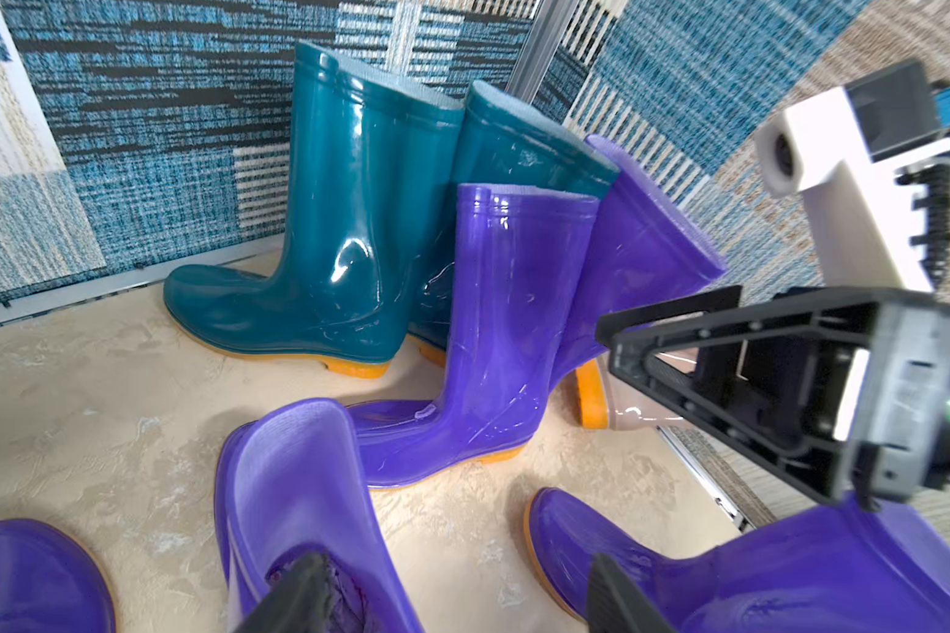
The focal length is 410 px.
<question>Compared with the slim purple boot at (522, 240), does the glossy purple boot at (836, 616) have more room between it and the photo's bottom edge?</question>
<answer>no</answer>
<question>Picture this frame reflected across its vertical center line. On which side of the teal boot at (375, 128), left or right, does the slim purple boot at (522, 240) land?</question>
<answer>left</answer>
<question>If you average the pixel positions of the teal boot at (375, 128) and the glossy purple boot at (836, 616), is the result to the left or right of the teal boot at (375, 128)?</question>
<answer>right</answer>
<question>Is the glossy purple boot at (836, 616)'s center x pixel coordinate greater than the slim purple boot at (522, 240)'s?</question>
<answer>yes</answer>
